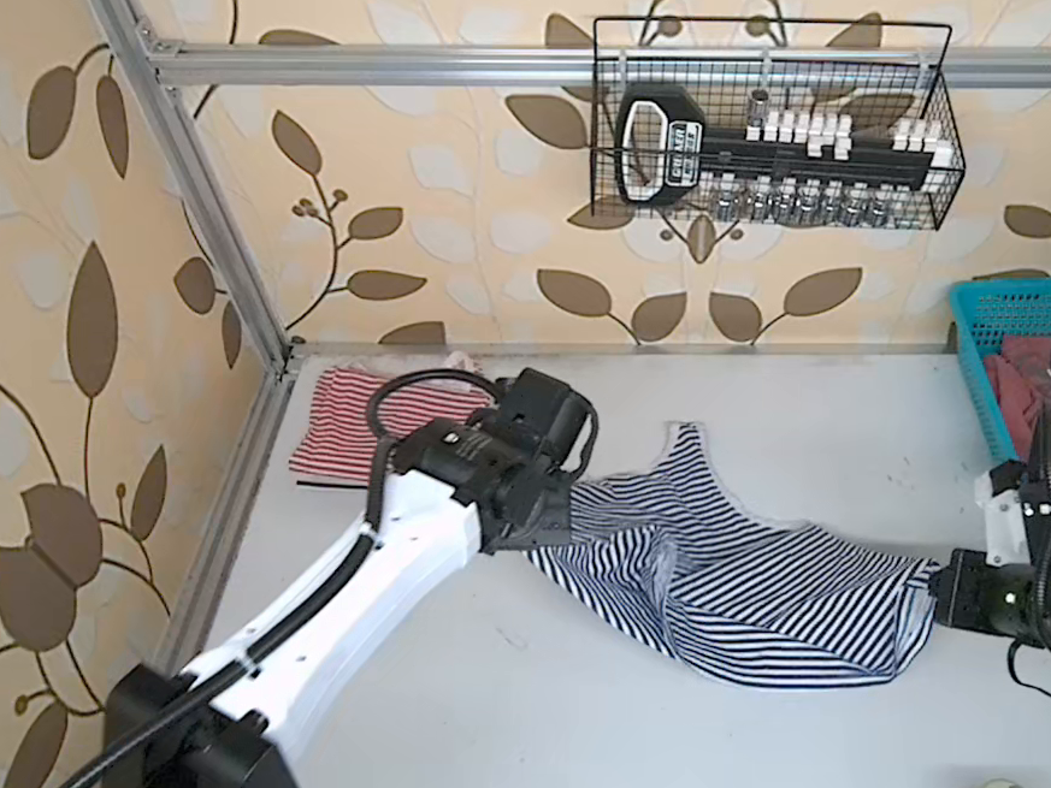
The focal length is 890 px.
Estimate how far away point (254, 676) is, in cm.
45.0
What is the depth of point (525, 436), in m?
0.636
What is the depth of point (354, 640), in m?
0.479
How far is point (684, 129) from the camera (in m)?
0.831
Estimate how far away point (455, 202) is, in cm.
108.2
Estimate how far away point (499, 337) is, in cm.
125.3
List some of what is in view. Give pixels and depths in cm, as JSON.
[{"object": "black socket tool set", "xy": [783, 166], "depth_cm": 84.8}]
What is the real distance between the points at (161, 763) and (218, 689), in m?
0.074
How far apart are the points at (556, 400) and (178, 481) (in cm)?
60.3
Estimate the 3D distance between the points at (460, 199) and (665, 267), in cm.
27.1
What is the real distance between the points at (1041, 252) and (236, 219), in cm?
102.1
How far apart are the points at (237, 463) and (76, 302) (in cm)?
36.6
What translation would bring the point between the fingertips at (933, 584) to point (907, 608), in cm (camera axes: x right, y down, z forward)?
-2.1, 2.5, 1.1
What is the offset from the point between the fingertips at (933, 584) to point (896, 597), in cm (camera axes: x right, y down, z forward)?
-3.0, 1.6, 1.8
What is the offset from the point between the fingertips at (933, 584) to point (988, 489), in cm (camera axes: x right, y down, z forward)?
2.7, -9.3, -6.5
